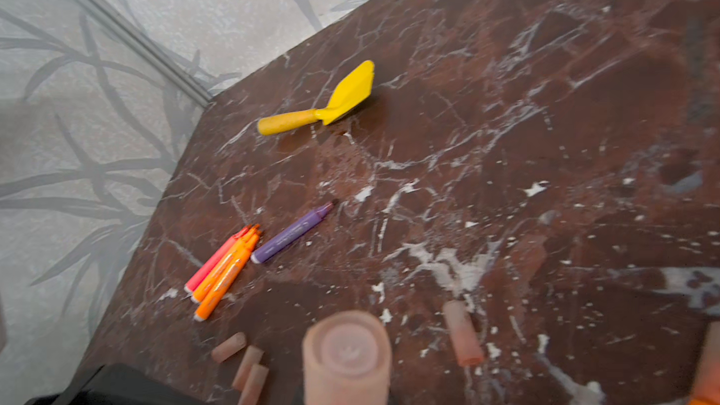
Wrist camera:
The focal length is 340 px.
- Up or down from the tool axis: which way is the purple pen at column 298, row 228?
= down
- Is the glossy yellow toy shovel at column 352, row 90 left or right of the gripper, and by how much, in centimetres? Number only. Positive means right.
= +2.3
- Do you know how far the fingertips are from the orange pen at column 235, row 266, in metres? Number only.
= 0.343
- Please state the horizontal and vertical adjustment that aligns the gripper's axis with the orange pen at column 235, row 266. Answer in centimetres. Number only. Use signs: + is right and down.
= -12.1, +16.5
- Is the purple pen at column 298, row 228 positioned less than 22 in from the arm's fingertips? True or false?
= true
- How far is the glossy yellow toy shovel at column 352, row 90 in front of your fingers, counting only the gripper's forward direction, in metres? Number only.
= 0.386
